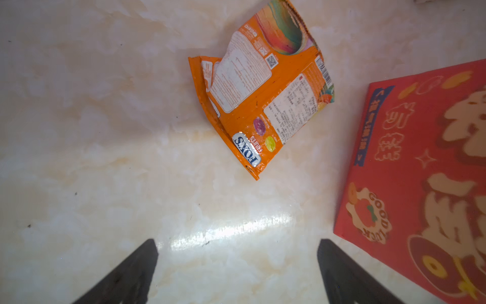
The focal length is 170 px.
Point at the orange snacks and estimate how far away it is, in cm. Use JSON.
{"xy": [262, 100], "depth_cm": 17.3}
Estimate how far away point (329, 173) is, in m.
0.235
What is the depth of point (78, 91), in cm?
16.2
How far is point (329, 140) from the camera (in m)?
0.231
